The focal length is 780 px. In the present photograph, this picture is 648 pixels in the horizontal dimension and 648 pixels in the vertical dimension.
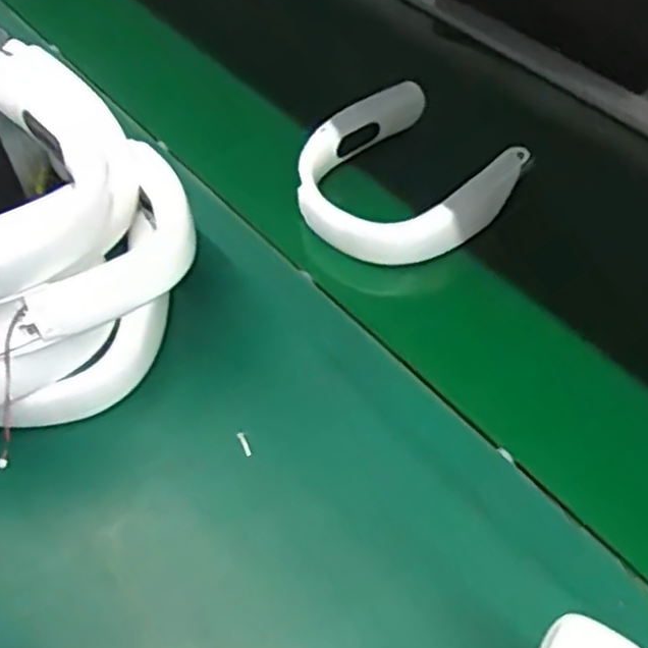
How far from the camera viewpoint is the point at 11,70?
63.2 cm

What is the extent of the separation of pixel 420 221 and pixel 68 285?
30.5 centimetres

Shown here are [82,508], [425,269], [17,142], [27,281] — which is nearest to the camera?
[27,281]

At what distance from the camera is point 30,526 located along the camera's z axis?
588 mm

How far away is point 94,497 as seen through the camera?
0.602m

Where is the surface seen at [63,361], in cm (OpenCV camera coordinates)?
(-19.0, 2.7, 57.1)

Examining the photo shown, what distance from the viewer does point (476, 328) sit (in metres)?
0.739

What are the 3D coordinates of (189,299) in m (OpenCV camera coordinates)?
(-0.119, -0.022, 0.688)

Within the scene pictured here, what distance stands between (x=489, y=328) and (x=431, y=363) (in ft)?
0.225

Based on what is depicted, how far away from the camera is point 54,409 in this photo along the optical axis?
0.595 m

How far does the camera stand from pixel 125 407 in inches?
24.48

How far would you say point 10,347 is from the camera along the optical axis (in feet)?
1.778

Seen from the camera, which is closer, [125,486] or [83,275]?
[83,275]

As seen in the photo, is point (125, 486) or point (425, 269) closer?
point (125, 486)

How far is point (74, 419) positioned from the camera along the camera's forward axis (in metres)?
0.609

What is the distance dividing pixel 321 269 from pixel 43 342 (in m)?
0.322

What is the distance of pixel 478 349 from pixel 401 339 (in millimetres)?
79

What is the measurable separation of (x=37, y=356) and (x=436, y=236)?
345mm

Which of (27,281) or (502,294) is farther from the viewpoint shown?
(502,294)

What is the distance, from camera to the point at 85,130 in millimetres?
645

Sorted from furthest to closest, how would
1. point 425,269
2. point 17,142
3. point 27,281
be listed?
point 425,269
point 17,142
point 27,281

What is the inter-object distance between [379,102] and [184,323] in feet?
1.031

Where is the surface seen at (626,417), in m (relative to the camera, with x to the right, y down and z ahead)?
(0.261, 0.080, 0.659)
